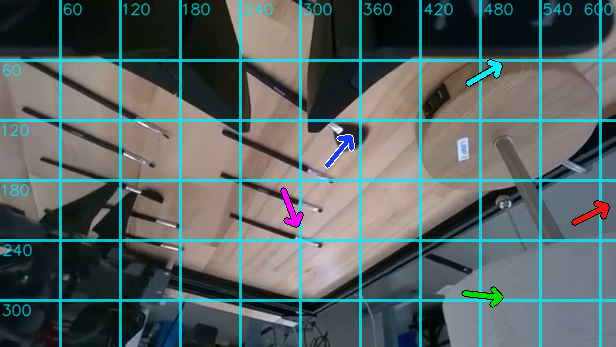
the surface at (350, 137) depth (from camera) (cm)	32.1
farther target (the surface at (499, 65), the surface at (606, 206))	surface at (606, 206)
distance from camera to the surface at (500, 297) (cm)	15.0
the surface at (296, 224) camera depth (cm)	44.9
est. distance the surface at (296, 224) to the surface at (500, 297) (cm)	31.8
